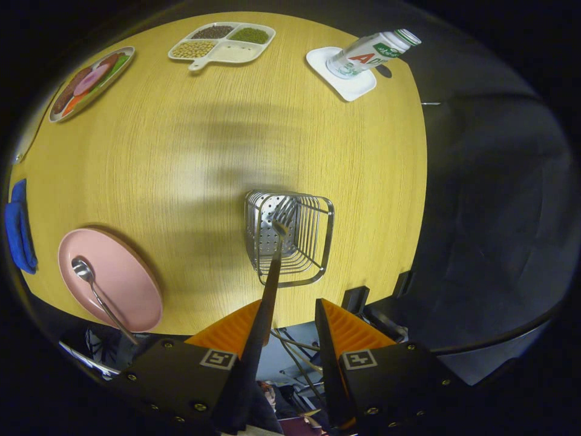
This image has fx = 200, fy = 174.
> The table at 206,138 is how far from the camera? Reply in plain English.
The scene depth at the table at 206,138 is 23.4 centimeters.
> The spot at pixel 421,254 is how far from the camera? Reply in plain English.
The scene depth at the spot at pixel 421,254 is 80.9 centimeters.
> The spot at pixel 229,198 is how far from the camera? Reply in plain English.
The scene depth at the spot at pixel 229,198 is 26.2 centimeters.
